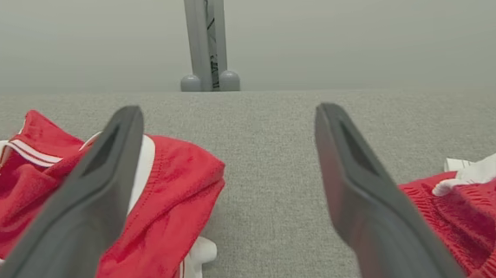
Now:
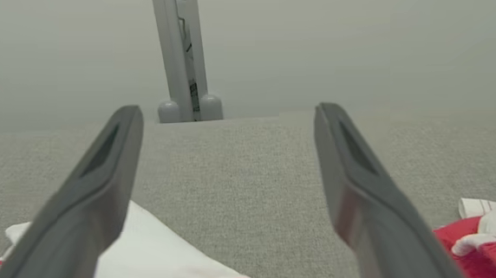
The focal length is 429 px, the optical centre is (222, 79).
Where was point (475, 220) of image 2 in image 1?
[454, 172]
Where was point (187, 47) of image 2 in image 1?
[210, 26]
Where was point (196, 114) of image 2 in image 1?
[215, 87]
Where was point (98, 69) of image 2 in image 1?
[127, 44]
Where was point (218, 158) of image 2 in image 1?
[241, 120]
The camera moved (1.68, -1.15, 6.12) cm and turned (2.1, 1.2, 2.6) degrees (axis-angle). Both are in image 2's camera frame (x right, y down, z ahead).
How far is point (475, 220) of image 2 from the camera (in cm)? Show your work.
In image 1: (454, 172)
Lens distortion: small
Corrected for the turn = (454, 172) rotated by (-2.1, -1.2, -2.6) degrees = (449, 177)
Shift in y = 177 − 220 = -43 px
Pixels from centre = 177 − 79 = 98 px
Depth = (focal length × move down − pixels from centre × move ahead) ÷ shift = (429 × (-1.15) − 98 × 6.12) ÷ (-43) = (-493.35 − 599.76) ÷ (-43) = -1093.11 ÷ (-43) = 25.4 cm
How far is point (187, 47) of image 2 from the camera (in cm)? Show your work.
In image 1: (210, 26)
Lens distortion: small
Corrected for the turn = (210, 26) rotated by (-2.1, -1.2, -2.6) degrees = (199, 43)
Shift in x = 199 − 187 = 12 px
Pixels from centre = 199 − 222 = -23 px
Depth = (focal length × move right − pixels from centre × move ahead) ÷ shift = (429 × 1.68 − (-23) × 6.12) ÷ 12 = (720.72 − (-140.76)) ÷ 12 = 861.48 ÷ 12 = 71.8 cm
